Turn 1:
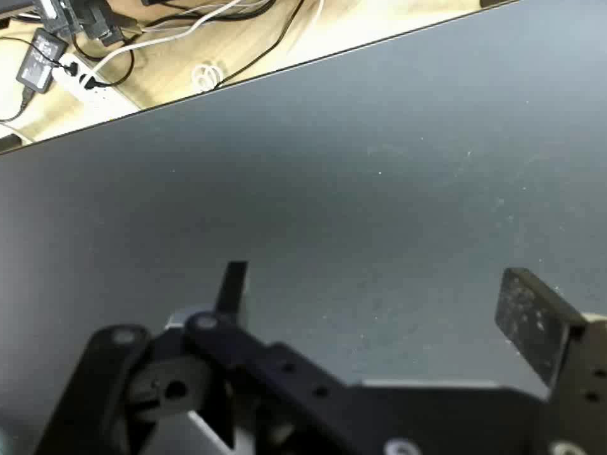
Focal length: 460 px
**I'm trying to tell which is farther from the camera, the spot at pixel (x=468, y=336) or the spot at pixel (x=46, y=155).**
spot at pixel (x=468, y=336)

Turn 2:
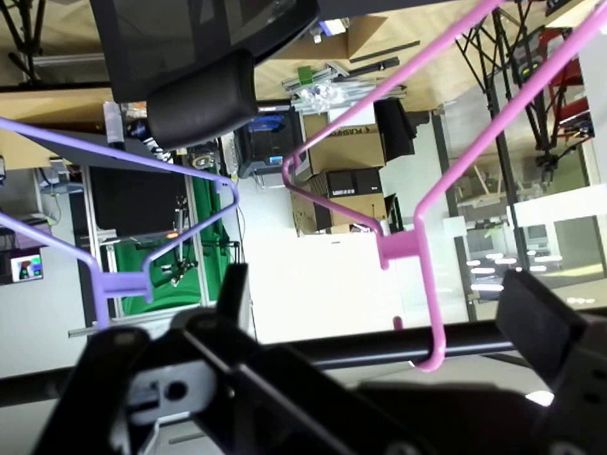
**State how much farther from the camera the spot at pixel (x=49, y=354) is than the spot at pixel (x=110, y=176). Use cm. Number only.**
128.0

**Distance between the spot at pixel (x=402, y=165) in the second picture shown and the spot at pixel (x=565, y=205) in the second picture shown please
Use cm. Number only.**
161.5

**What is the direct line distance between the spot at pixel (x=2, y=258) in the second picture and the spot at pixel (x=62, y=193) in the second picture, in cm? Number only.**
73.6

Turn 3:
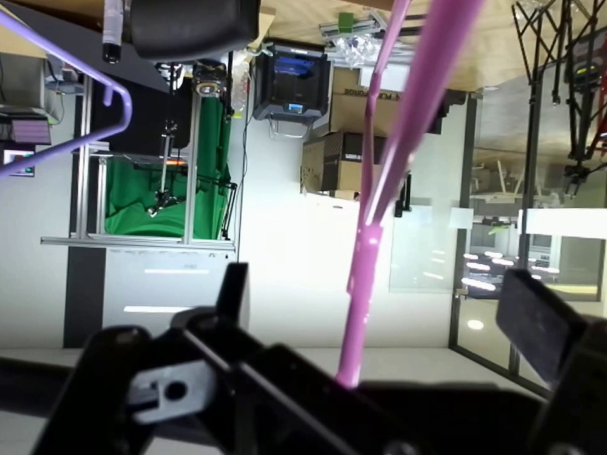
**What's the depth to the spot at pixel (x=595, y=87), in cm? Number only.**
301.9

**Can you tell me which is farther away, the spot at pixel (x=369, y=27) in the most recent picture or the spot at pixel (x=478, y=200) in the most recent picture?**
spot at pixel (x=478, y=200) in the most recent picture

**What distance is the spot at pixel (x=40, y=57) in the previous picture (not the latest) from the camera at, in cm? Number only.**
259.5

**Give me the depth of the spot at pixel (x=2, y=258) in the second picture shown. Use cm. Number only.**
385.2

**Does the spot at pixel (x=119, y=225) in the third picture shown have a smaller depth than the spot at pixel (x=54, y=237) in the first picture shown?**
No

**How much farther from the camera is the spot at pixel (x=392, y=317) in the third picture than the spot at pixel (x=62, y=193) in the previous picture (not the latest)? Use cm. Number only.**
77.8

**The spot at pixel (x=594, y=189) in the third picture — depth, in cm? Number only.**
366.8

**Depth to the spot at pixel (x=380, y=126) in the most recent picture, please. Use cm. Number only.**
380.1

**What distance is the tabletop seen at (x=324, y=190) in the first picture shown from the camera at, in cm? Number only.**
53.3

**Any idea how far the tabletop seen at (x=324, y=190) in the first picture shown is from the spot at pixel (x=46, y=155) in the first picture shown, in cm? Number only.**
31.6

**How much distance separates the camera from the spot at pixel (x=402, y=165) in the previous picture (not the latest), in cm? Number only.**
481.9

